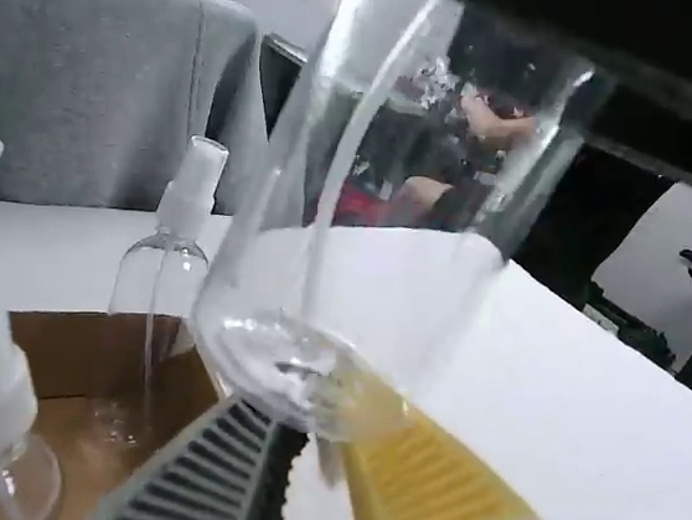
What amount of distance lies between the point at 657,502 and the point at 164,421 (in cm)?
29.9

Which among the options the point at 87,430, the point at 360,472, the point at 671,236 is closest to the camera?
the point at 360,472

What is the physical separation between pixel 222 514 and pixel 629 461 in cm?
36.8

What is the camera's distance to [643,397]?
0.449 meters

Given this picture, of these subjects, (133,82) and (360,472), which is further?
(133,82)

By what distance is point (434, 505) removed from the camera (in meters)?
0.087

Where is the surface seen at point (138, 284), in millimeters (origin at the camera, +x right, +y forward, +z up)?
(-94, 257, -11)

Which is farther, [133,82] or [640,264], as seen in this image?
[640,264]

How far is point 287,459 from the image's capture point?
0.338 feet

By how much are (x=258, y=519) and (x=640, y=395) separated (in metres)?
0.447

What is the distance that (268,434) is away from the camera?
10.2 cm

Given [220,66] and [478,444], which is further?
[220,66]

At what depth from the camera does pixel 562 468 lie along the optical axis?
346mm

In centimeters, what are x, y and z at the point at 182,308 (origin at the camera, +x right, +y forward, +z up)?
(-7.5, 26.0, -2.2)

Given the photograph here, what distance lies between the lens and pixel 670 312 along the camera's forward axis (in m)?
1.888

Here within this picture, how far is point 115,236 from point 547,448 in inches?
14.00

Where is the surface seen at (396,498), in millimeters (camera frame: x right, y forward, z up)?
(8, 89, -38)

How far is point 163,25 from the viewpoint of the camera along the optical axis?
433mm

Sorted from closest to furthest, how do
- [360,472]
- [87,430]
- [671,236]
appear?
[360,472]
[87,430]
[671,236]

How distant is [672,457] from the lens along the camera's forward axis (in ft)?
1.279

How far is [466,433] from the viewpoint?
350 millimetres

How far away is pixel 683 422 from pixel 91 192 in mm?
516
